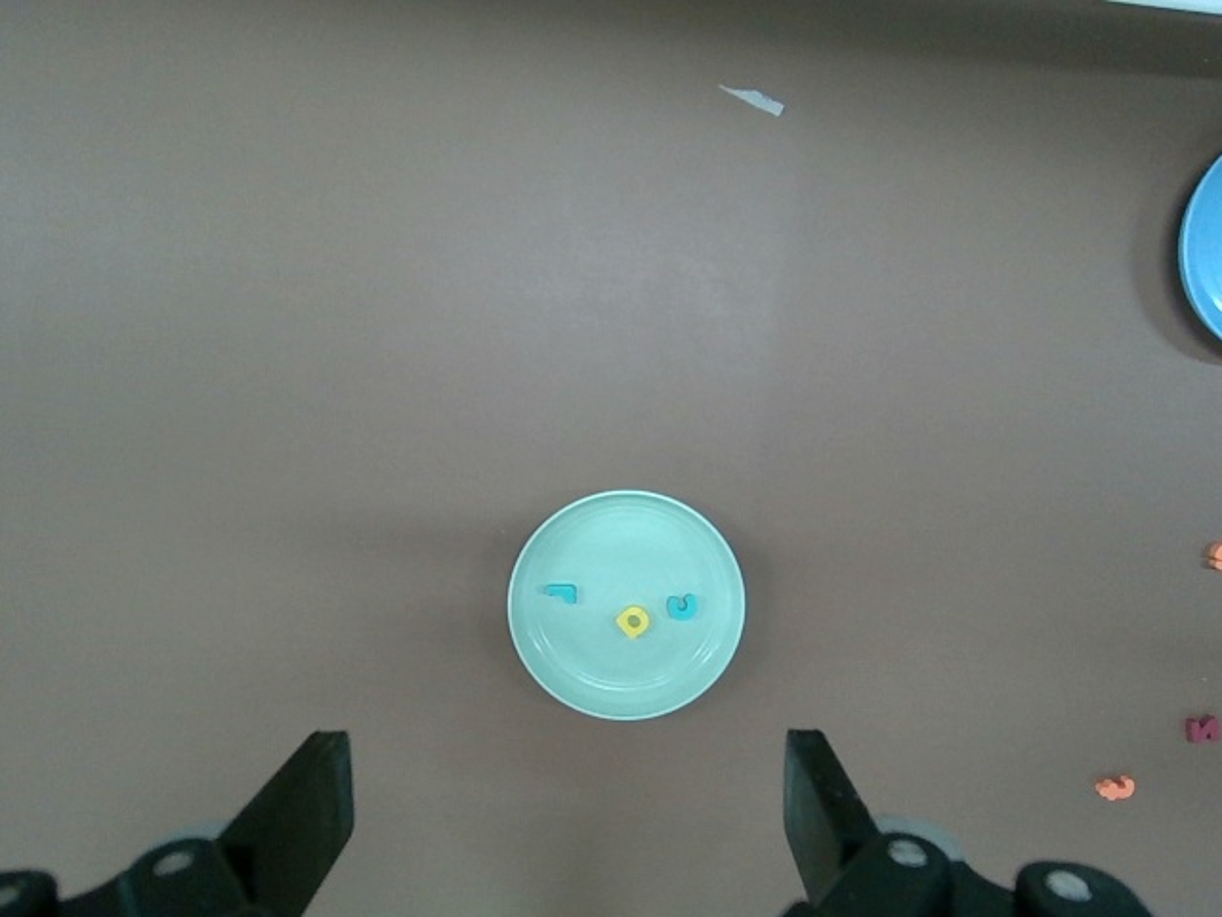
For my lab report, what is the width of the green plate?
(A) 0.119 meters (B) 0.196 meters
B
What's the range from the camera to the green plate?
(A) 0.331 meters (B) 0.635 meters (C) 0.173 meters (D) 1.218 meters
B
